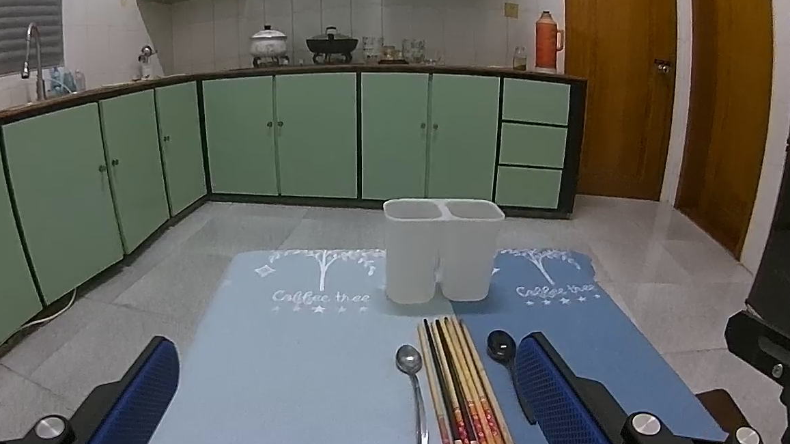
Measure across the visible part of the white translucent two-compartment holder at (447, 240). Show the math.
Physical size ≈ 14.4 cm
Edges: (385, 252), (496, 249)
Size in pixels = √((496 − 385)² + (252 − 249)²) = 111 px
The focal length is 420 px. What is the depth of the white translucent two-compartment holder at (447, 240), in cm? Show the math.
Distance from the camera = focal length × physical size ÷ size in pixels = 420 × 14.4 ÷ 111 = 54.5 cm
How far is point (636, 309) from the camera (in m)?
1.296
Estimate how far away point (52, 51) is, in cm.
165.2
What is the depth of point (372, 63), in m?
2.133
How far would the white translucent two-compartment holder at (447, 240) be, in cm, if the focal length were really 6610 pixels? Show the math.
Distance from the camera = focal length × physical size ÷ size in pixels = 6610 × 14.4 ÷ 111 = 857.5 cm
